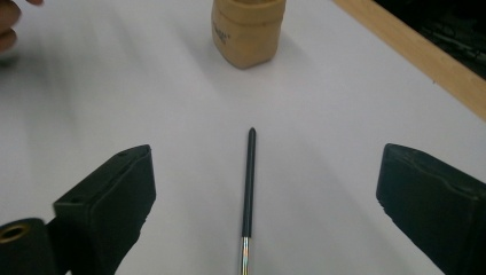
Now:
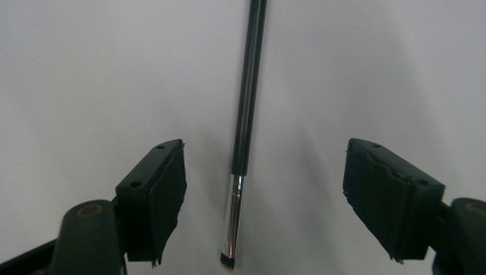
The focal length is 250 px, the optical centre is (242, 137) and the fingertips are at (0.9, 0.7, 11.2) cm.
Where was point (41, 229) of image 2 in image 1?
out of view
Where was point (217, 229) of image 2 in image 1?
out of view
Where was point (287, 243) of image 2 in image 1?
out of view
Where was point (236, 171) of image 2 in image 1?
[244, 233]
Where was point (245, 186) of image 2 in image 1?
[251, 247]
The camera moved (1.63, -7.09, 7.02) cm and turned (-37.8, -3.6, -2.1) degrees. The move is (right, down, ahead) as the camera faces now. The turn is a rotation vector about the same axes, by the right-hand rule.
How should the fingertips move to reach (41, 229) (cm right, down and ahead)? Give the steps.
Same point in image 1: out of view, so can't triangulate
Estimated depth: about 12.3 cm
Right of the camera = (x - centre x) * depth / focal length = (41 - 242) * 12.3 / 250 = -9.9 cm
Down from the camera = (y - centre y) * depth / focal length = (229 - 137) * 12.3 / 250 = 4.5 cm
Offset = (right, down, depth) - fingertips = (-9.9, 4.5, 12.3) - (0.9, 0.7, 11.2) = (-10.8, 3.8, 1.1) cm
Would closing now pinch that exact spot? no
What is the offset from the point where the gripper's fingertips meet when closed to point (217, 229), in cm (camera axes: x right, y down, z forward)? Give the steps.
Same point in image 1: out of view, so can't triangulate
Estimated depth: about 12.5 cm
Right of the camera = (x - centre x) * depth / focal length = (217 - 242) * 12.5 / 250 = -1.2 cm
Down from the camera = (y - centre y) * depth / focal length = (229 - 137) * 12.5 / 250 = 4.6 cm
Offset = (right, down, depth) - fingertips = (-1.2, 4.6, 12.5) - (0.9, 0.7, 11.2) = (-2.1, 3.9, 1.3) cm
Would closing now pinch that exact spot? no
